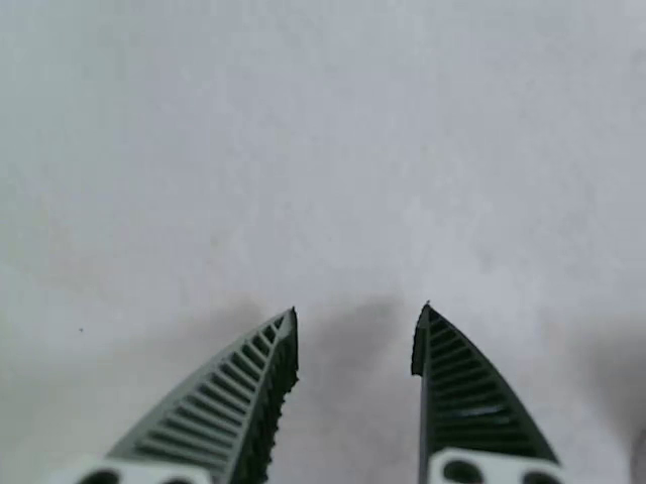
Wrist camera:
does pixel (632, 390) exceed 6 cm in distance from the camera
yes
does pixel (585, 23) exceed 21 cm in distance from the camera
no
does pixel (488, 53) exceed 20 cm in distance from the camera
no
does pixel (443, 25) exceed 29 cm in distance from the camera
no
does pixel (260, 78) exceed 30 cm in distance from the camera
no
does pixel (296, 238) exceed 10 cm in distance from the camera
yes
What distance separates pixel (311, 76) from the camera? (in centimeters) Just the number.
13.7
